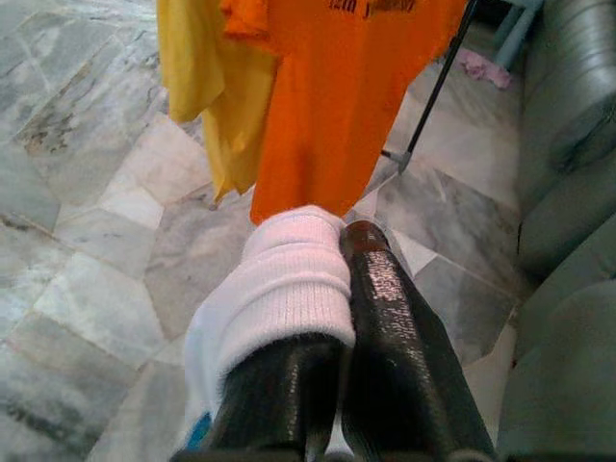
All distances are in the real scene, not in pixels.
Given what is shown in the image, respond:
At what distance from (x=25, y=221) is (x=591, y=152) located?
128.4cm

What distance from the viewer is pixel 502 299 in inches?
38.23

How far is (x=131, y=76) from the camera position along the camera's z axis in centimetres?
131.2

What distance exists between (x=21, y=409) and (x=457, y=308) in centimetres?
91.8

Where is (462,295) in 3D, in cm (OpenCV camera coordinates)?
(37.9, 16.8, 96.5)

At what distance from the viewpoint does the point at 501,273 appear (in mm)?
1020

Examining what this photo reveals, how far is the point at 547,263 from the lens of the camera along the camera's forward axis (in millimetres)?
871

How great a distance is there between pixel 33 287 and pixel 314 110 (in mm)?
714

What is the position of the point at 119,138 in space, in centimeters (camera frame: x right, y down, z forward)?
(-54.9, -25.7, 113.1)

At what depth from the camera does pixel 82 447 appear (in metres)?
0.69

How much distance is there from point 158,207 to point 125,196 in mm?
92

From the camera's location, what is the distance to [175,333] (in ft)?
2.69

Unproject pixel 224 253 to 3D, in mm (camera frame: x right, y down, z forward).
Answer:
(-204, 65, 945)

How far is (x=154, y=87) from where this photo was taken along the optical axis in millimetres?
1293

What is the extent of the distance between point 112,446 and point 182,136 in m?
0.82

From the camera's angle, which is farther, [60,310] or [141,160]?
[141,160]

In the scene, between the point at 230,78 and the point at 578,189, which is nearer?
the point at 230,78

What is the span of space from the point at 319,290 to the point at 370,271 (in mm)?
10

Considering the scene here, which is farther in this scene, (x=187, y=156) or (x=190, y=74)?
(x=187, y=156)

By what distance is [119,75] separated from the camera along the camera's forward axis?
130.7 cm

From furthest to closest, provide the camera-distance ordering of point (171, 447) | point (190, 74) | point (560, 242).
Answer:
point (560, 242)
point (171, 447)
point (190, 74)

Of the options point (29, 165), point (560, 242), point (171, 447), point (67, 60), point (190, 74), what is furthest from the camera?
point (67, 60)

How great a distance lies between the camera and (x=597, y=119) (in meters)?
0.81
